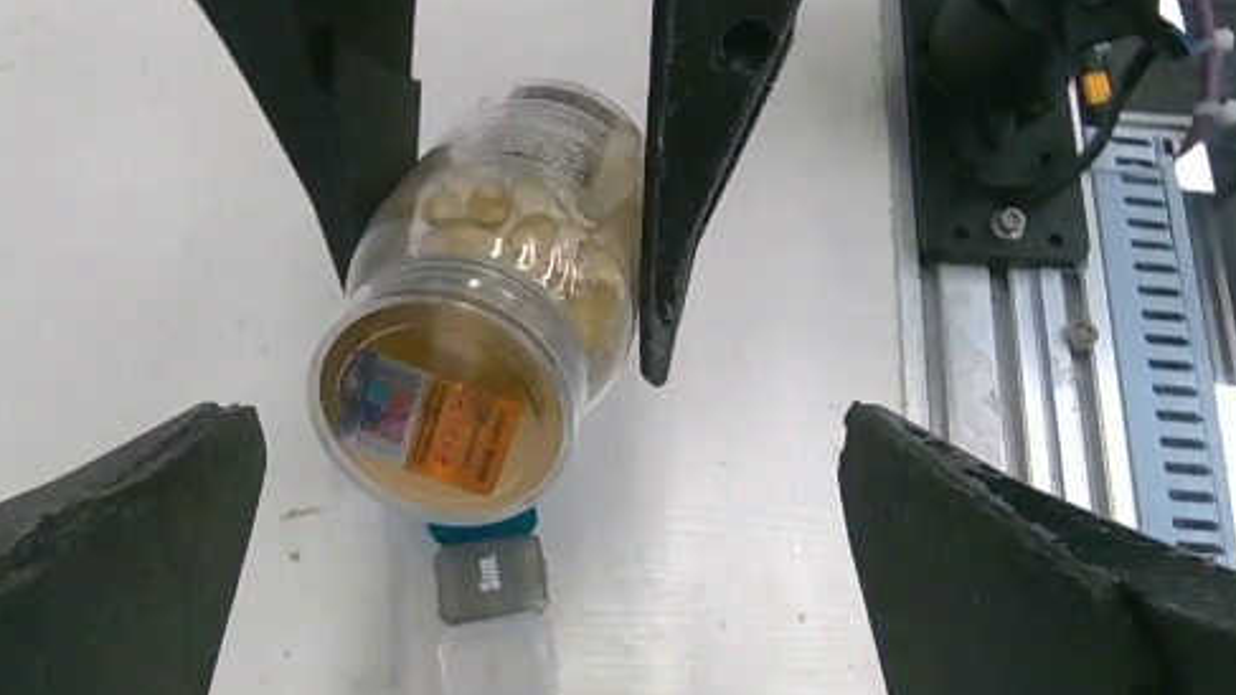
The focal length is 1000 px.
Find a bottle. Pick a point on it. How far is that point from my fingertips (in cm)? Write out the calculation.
Where the fingertips would meet: pixel (544, 430), depth ~ 14.9 cm
Bottle: pixel (483, 331), depth ~ 13.8 cm
Forward = object depth - fingertip depth = 13.8 - 14.9 = -1.1 cm
Right of the fingertips ~ -0.8 cm
Down from the fingertips ~ -1.5 cm
Straight-line distance = sqrt(forward**2 + right**2 + down**2) = sqrt((-1.1)**2 + (-0.8)**2 + (-1.5)**2) = 2.0 cm
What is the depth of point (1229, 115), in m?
0.442
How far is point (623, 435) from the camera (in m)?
0.394
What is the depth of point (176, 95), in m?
0.457
